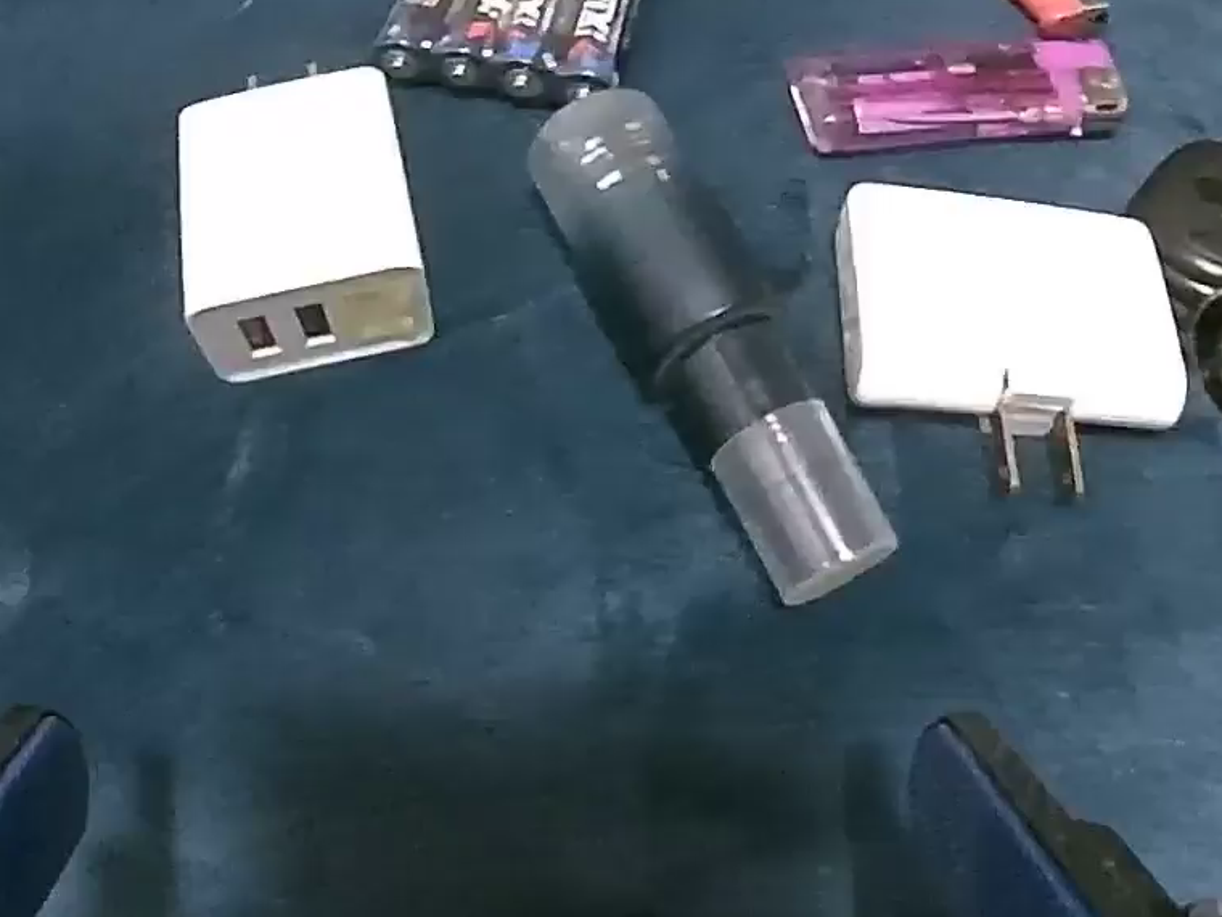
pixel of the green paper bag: not in this picture
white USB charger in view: yes
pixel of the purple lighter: x=954, y=92
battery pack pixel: x=513, y=12
